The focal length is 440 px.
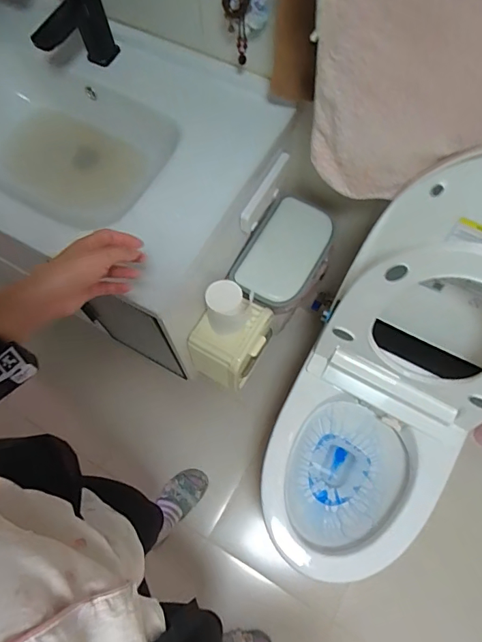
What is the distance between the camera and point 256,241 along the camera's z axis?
95.5cm

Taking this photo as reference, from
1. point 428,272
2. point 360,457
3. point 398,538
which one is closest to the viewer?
point 428,272

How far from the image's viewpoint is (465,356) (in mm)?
953

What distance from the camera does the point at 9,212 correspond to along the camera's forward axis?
29.73 inches

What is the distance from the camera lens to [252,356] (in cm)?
89.3

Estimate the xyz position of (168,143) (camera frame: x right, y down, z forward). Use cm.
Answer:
(-13.9, -32.8, 82.7)

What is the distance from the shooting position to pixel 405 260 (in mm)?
700

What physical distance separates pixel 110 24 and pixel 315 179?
50.1 centimetres

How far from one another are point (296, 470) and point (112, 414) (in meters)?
0.519

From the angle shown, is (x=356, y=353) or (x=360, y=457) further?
(x=360, y=457)

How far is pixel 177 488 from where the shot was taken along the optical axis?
1.235 meters

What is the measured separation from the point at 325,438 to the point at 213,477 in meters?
0.363

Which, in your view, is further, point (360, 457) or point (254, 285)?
point (360, 457)

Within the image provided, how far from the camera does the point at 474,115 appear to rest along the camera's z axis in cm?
54.2

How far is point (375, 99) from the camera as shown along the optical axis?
563 millimetres

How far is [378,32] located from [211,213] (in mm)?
345

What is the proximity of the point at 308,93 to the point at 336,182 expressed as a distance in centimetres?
14.6

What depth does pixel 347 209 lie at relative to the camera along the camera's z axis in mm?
1016

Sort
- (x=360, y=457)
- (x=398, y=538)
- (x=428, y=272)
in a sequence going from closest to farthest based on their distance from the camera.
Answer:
(x=428, y=272) < (x=398, y=538) < (x=360, y=457)

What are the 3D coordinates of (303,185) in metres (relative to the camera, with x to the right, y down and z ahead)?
(0.136, -0.298, 0.999)

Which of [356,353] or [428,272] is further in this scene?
[356,353]

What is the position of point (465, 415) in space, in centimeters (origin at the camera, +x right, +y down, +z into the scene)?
(46.3, 20.1, 91.1)

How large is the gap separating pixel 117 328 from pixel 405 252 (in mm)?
663
